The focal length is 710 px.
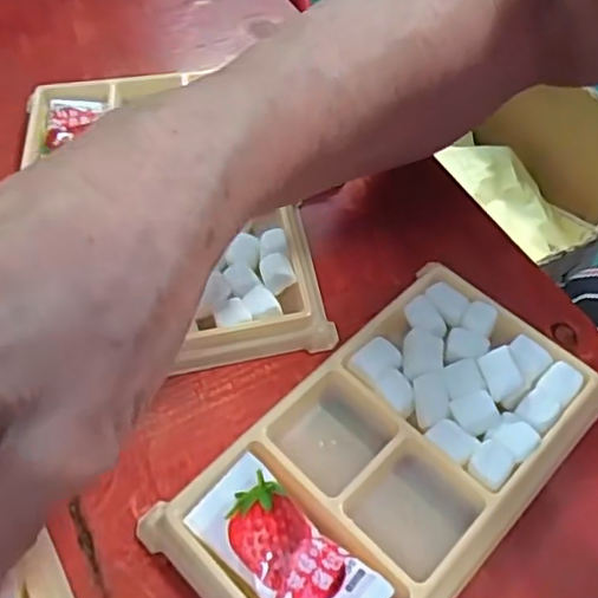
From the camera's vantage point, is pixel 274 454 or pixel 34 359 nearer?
pixel 34 359

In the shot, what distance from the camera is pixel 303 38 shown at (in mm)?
211

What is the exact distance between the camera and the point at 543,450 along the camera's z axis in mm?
218

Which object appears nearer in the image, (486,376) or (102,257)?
(102,257)

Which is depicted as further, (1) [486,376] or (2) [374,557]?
(1) [486,376]

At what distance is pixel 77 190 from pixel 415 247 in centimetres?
15.9

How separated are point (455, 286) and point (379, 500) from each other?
0.258 feet

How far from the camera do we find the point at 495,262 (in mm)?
276

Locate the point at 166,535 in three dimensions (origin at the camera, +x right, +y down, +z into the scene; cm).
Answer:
(-3.8, 6.8, 21.6)

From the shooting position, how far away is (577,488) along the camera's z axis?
223 millimetres

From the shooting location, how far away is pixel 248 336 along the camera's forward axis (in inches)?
9.78

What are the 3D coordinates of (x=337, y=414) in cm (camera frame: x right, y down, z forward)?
(1.3, 3.7, 23.9)

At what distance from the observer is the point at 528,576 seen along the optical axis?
0.686ft

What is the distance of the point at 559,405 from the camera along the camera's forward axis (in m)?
0.224

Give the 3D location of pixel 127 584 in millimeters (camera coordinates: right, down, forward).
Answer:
(-48, 80, 213)

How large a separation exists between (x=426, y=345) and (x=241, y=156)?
105mm

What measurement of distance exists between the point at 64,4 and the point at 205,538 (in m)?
0.309

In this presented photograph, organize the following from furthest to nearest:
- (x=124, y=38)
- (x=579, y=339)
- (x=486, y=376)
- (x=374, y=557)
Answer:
(x=124, y=38), (x=579, y=339), (x=486, y=376), (x=374, y=557)

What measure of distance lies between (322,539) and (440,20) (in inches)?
6.56

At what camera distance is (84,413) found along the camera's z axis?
0.154m

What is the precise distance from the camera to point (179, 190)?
16.0cm

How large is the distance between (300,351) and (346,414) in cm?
2.9

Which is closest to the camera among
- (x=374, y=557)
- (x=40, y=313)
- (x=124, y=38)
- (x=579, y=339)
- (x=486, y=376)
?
(x=40, y=313)
